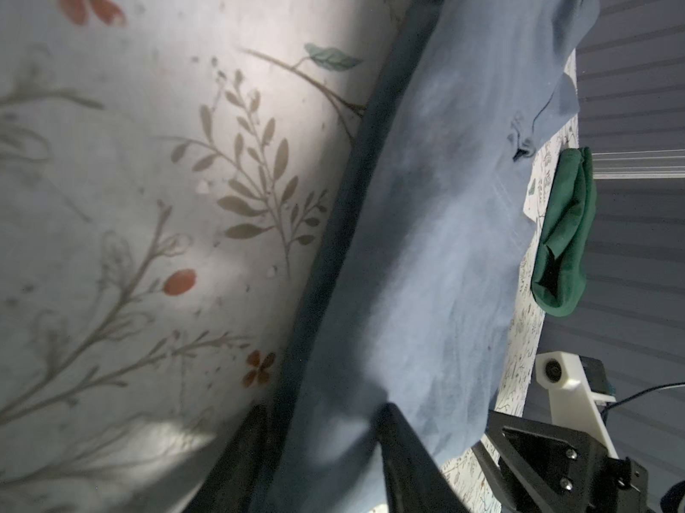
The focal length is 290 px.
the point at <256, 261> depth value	8.5 cm.
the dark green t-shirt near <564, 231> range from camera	43.5 cm.
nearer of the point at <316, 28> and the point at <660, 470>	The point at <316, 28>.
